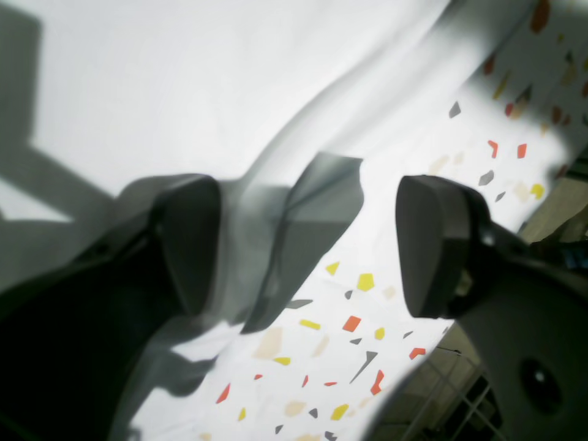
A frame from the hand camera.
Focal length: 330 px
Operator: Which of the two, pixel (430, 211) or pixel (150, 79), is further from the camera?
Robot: pixel (150, 79)
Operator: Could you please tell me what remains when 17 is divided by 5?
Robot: Dividing 17 by 5 leaves a remainder of 2.
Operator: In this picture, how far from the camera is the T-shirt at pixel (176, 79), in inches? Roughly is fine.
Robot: 4in
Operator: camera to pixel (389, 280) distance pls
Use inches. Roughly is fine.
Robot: 6in
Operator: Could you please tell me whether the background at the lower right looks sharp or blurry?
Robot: The background at the lower right looks rather blurry.
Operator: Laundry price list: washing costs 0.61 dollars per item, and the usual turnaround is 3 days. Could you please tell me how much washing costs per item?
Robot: Washing costs 0.61 dollars per item.
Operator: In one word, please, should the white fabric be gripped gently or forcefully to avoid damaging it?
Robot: Gently
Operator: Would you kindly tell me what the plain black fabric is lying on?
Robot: The fabric is actually white, and it is lying on a pale surface with colourful speckles.
